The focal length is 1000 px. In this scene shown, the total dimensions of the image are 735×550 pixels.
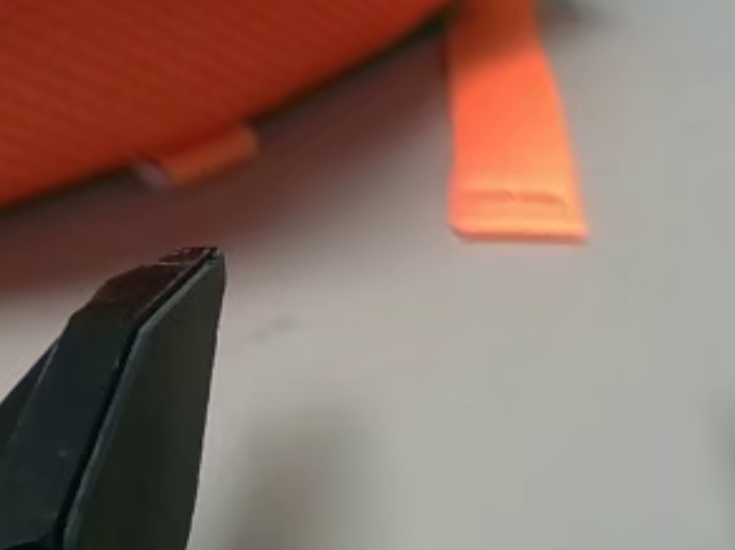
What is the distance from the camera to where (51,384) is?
0.303ft

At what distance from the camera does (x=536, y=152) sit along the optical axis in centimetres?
21.2

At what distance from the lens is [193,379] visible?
114 mm

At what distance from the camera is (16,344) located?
172 mm

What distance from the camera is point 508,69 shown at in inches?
9.52

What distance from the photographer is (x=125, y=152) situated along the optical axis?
0.659 ft

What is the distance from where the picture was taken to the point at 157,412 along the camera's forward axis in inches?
3.98

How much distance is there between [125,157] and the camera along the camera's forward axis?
0.665 ft
